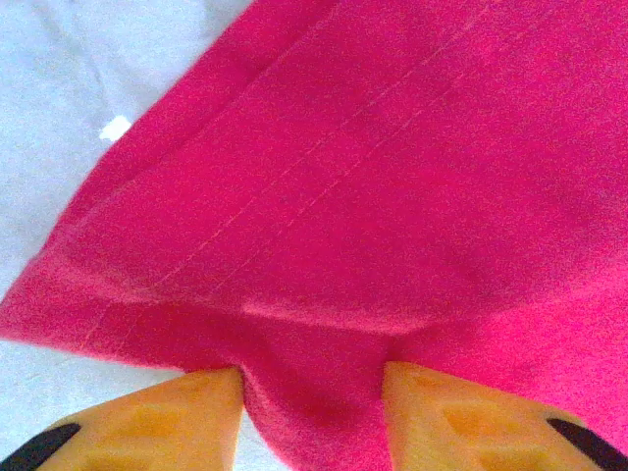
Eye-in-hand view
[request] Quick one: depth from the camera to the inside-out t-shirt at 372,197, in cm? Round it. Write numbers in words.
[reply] seven centimetres
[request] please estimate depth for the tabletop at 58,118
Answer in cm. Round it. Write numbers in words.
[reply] six centimetres
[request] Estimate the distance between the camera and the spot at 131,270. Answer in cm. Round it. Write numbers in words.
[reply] seven centimetres
